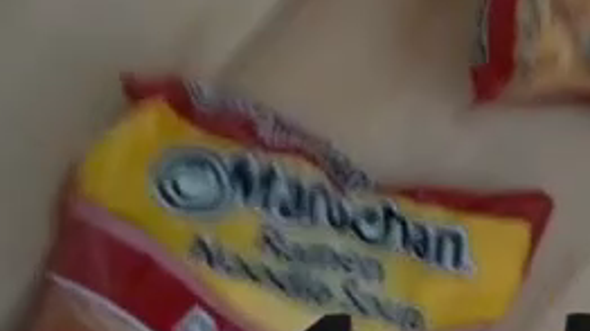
Could you check if the surface at <413, 91> is closer to the camera than 10 centimeters? Reply YES or NO.
NO.

How much distance separates the camera from the surface at <555, 257>?
Around 25.0 centimeters.

What is the distance between the surface at <537, 12> and the surface at <23, 206>, measured point to point?
Around 14.5 centimeters.

